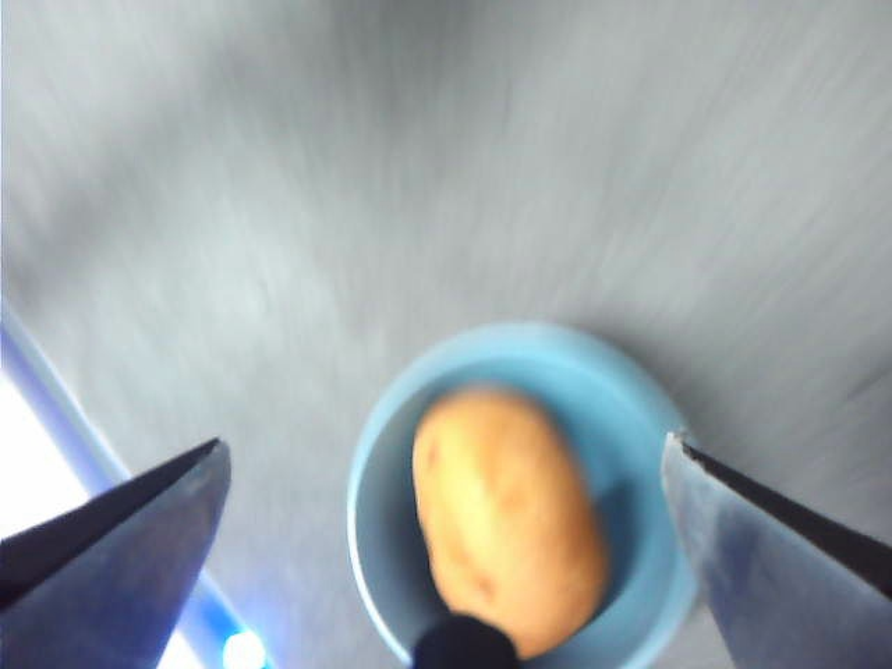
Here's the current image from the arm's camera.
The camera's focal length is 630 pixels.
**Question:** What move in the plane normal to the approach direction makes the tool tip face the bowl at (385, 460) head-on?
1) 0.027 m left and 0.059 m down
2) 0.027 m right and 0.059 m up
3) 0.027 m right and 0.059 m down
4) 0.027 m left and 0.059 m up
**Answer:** 1) 0.027 m left and 0.059 m down

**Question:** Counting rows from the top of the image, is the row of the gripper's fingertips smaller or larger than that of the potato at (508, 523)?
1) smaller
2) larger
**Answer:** 1) smaller

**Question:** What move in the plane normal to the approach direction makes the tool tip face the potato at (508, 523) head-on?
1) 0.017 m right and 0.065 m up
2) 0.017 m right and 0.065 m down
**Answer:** 2) 0.017 m right and 0.065 m down

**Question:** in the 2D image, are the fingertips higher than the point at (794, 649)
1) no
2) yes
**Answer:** 2) yes

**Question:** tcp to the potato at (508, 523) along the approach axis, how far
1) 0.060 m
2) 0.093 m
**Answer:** 1) 0.060 m

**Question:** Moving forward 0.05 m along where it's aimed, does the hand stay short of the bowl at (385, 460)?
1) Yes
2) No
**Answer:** 1) Yes

